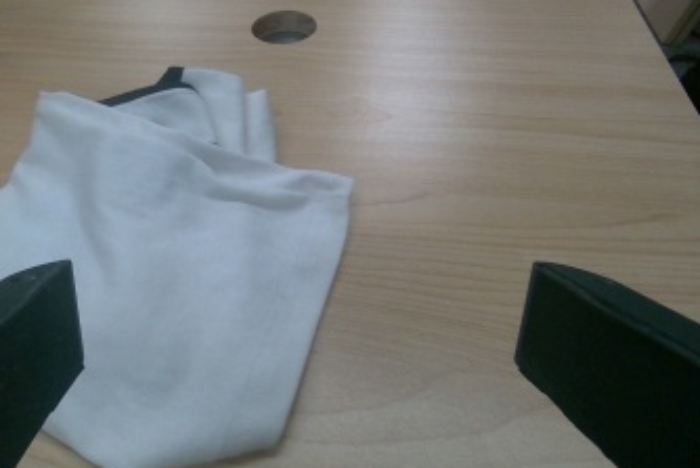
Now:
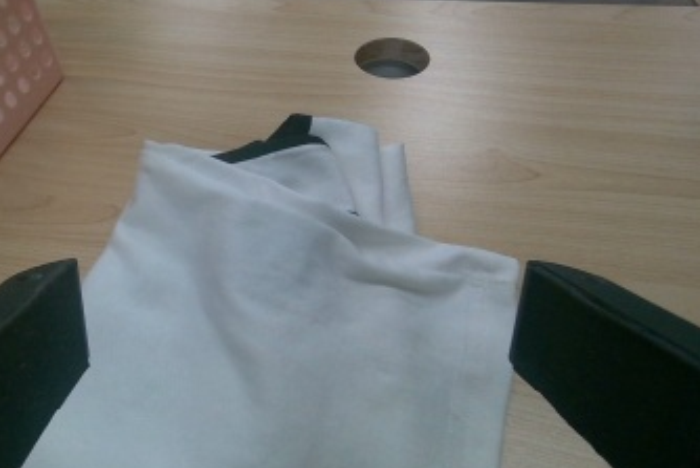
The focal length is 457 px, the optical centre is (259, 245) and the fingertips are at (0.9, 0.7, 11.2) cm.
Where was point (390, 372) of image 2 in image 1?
[232, 265]
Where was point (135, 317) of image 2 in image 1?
[22, 233]
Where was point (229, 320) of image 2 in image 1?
[97, 227]
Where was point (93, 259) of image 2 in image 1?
out of view
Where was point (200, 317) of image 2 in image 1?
[76, 229]
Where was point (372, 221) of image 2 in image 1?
[231, 151]
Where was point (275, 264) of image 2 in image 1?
[139, 183]
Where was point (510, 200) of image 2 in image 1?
[364, 137]
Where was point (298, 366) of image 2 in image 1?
[152, 258]
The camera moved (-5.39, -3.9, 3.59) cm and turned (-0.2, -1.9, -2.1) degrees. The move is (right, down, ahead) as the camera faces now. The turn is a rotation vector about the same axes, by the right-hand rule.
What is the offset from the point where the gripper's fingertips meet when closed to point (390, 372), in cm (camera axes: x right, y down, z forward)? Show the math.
In image 1: (232, 265)
Lens distortion: small
With the camera's turn undone = (232, 265) rotated by (0.2, 1.9, 2.1) degrees = (246, 263)
Disparity in x = 246 - 390 = -144 px
Pixels from centre = 246 - 259 = -13 px
Depth = (focal length * move right - pixels from centre * move ahead) / disparity = (457 * (-5.39) - (-13) * 3.59) / (-144) = (-2463.23 - (-46.67)) / (-144) = -2416.56 / (-144) = 16.8 cm
Right of the camera = (x - centre x) * depth / focal length = (390 - 259) * 16.8 / 457 = 4.8 cm
Down from the camera = (y - centre y) * depth / focal length = (372 - 245) * 16.8 / 457 = 4.7 cm
Offset = (right, down, depth) - fingertips = (4.8, 4.7, 16.8) - (0.9, 0.7, 11.2) = (3.9, 4.0, 5.6) cm
Between the fingers? no
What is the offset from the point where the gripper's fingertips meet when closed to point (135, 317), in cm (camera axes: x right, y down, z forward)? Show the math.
In image 1: (22, 233)
Lens distortion: small
With the camera's turn undone = (22, 233) rotated by (0.2, 1.9, 2.1) degrees = (41, 223)
Disparity in x = 41 - 135 = -94 px
Pixels from centre = 41 - 259 = -218 px
Depth = (focal length * move right - pixels from centre * move ahead) / disparity = (457 * (-5.39) - (-218) * 3.59) / (-94) = (-2463.23 - (-782.62)) / (-94) = -1680.61 / (-94) = 17.9 cm
Right of the camera = (x - centre x) * depth / focal length = (135 - 259) * 17.9 / 457 = -4.9 cm
Down from the camera = (y - centre y) * depth / focal length = (317 - 245) * 17.9 / 457 = 2.8 cm
Offset = (right, down, depth) - fingertips = (-4.9, 2.8, 17.9) - (0.9, 0.7, 11.2) = (-5.8, 2.1, 6.7) cm
Between the fingers? no
